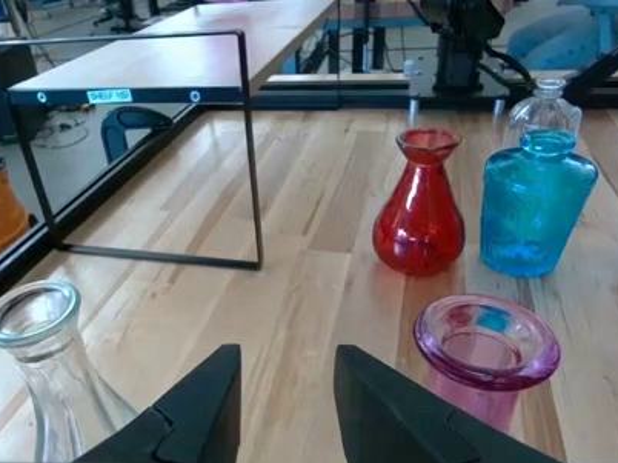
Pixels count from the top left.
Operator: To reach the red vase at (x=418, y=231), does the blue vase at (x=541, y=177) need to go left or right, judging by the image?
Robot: Left.
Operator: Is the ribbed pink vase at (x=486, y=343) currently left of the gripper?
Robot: Nope.
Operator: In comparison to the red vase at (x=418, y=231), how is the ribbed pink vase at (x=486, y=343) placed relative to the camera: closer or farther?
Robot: Closer.
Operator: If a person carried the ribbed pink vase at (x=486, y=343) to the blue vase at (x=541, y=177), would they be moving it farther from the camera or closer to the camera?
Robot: Farther.
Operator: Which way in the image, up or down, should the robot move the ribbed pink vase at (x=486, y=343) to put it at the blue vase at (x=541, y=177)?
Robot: Up.
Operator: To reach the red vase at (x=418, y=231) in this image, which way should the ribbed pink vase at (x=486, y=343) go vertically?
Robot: Up.
